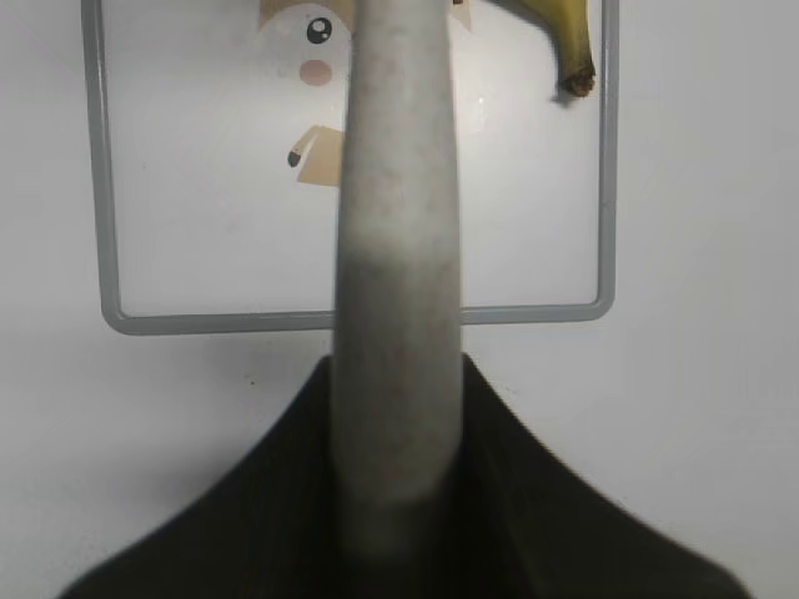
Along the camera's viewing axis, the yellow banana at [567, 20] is 26 centimeters out.
